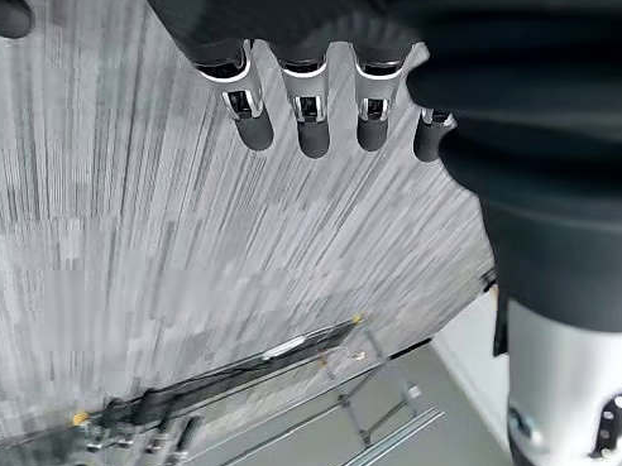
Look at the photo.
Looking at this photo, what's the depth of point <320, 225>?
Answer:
42.9 inches
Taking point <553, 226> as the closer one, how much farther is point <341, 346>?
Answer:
77.2 inches
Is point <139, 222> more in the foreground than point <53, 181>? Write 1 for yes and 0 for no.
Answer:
0
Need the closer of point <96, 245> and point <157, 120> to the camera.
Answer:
Point <157, 120>
